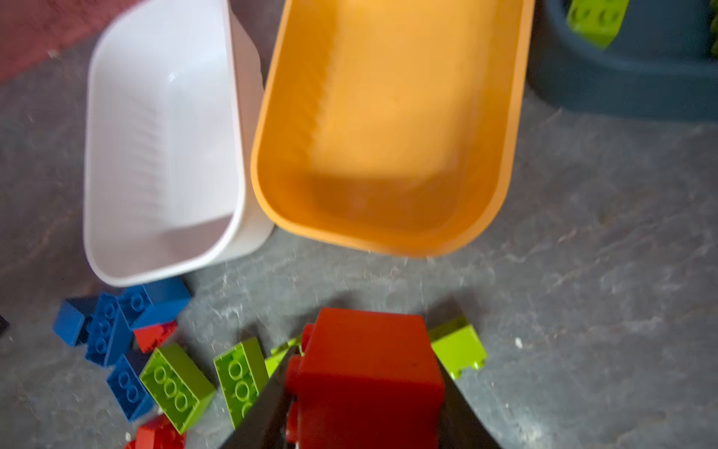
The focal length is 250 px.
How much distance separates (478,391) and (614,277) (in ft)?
0.380

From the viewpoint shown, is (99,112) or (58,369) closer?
(99,112)

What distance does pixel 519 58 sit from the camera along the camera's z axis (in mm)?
138

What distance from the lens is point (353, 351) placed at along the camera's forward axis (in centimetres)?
7.6

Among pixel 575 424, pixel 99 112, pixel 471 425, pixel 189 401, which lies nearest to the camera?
pixel 471 425

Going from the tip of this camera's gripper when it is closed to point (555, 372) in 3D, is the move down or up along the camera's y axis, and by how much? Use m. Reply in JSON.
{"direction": "down", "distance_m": 0.046}

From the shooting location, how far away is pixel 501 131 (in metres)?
0.146

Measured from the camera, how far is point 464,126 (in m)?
0.203

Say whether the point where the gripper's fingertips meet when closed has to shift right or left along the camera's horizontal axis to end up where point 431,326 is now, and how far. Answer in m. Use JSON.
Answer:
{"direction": "right", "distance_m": 0.060}

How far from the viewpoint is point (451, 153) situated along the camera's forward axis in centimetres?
20.4

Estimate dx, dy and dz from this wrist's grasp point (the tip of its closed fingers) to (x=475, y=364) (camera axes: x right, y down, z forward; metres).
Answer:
(0.076, 0.035, 0.063)

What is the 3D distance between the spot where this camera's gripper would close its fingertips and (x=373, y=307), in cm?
11.5

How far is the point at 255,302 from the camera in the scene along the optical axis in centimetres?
23.6

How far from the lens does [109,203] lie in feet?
0.763

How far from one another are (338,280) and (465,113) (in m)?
0.167

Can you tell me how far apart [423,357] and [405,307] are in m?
0.129

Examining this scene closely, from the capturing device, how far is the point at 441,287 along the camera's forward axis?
195 millimetres

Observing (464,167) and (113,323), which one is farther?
(113,323)

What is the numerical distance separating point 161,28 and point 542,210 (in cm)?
38.5

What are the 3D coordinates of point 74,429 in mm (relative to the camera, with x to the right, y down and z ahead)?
(-304, 215, 273)

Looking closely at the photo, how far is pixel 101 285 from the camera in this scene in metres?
0.294

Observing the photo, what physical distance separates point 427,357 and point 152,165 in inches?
13.03

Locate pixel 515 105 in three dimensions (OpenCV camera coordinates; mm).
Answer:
(86, -56, 135)

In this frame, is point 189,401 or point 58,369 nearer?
point 189,401

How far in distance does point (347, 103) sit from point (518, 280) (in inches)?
7.69

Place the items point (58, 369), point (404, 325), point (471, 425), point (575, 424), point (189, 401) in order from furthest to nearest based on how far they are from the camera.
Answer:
point (58, 369), point (189, 401), point (575, 424), point (404, 325), point (471, 425)

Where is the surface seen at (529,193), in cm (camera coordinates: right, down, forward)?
(13.0, -1.7, 18.7)
